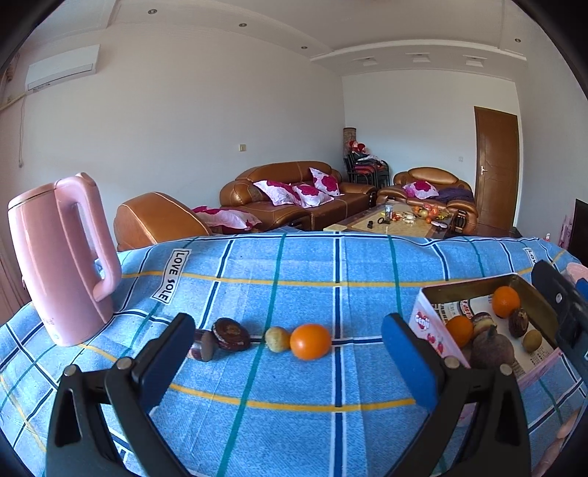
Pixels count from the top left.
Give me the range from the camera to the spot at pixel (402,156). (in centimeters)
~343.5 centimeters.
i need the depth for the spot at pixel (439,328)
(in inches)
~6.2 inches.
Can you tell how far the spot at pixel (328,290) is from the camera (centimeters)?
~27.0 centimeters.
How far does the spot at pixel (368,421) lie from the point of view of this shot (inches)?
~5.0 inches.
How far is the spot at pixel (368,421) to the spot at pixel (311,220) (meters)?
~2.050 meters.
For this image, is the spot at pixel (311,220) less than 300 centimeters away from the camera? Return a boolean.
True
